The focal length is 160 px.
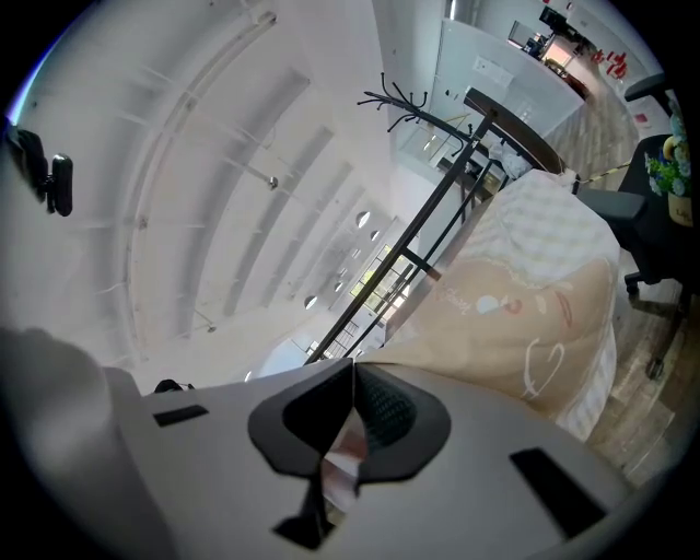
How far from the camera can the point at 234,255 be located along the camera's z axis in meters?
3.289

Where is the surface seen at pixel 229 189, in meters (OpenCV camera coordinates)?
(-2.170, -1.540, 2.322)

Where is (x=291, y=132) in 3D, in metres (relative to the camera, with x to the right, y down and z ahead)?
(-1.182, -2.811, 2.511)

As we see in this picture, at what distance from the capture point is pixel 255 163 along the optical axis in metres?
2.398

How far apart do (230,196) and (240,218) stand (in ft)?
1.796

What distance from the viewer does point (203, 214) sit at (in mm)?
2157

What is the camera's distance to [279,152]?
8.673 feet

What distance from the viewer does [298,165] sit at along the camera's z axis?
128.25 inches

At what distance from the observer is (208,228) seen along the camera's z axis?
2371mm

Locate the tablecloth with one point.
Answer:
(515, 318)

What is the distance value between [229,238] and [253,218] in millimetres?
683

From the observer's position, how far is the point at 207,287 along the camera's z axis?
2.983m

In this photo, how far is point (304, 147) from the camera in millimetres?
3023
